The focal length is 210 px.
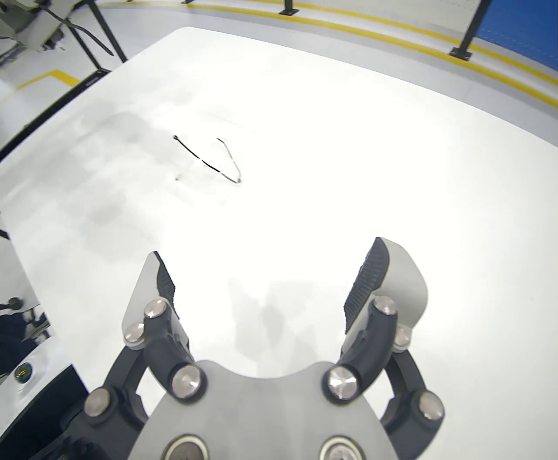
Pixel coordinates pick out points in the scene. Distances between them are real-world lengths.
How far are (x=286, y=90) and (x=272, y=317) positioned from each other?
36.4cm

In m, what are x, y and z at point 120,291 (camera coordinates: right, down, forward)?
(-0.175, 0.075, 0.236)

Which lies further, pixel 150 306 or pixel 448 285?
pixel 448 285

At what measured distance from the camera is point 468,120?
0.950 ft

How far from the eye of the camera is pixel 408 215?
0.238 meters

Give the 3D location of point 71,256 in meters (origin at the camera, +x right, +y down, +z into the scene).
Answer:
(-0.263, 0.040, 0.263)

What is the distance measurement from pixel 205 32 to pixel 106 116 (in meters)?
0.338

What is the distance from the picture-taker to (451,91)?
1.054 metres

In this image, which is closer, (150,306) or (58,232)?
(150,306)

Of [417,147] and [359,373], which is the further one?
[417,147]

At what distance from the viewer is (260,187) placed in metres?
0.280

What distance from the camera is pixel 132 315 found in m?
0.085

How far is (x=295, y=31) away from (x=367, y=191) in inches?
74.96

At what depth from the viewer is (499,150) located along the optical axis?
0.263 metres

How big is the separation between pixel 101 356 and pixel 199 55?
0.572 meters

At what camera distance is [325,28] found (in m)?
1.462

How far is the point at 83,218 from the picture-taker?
288 millimetres

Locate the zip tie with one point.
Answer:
[191,151]
